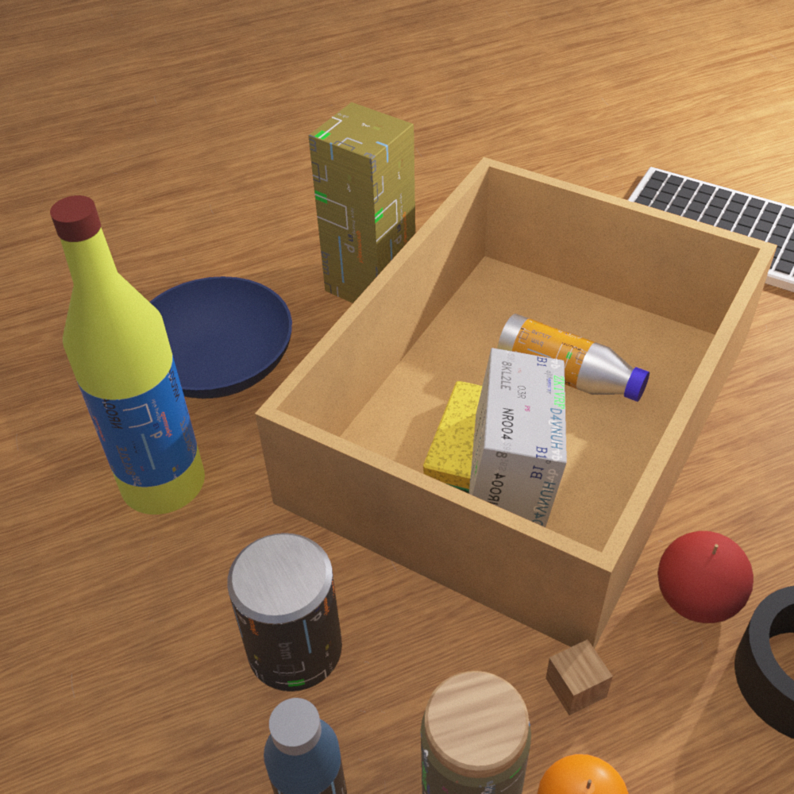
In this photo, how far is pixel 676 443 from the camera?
750 millimetres

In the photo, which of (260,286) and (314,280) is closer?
(260,286)

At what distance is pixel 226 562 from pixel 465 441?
232mm

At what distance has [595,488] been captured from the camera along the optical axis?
86.8 centimetres

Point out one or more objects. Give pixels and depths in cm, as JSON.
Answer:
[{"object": "jar", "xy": [475, 737], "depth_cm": 57.6}, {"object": "cube", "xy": [578, 677], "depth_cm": 71.6}]

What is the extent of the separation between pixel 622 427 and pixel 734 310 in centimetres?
14.8

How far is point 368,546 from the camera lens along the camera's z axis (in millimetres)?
832

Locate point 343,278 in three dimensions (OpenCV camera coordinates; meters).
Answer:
(-0.056, -0.123, 1.025)

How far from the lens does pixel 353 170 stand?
91.0 cm

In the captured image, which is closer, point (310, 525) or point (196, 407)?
point (310, 525)

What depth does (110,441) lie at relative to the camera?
797 millimetres

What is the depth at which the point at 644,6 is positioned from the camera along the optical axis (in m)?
1.469

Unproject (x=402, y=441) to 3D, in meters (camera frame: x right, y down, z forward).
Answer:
(0.005, 0.041, 0.911)

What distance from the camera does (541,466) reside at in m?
0.753

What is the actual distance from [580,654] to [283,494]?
28.2cm

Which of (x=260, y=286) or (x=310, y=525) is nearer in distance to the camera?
(x=310, y=525)

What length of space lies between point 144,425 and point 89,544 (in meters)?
0.137

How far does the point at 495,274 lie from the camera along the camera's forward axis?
41.93 inches
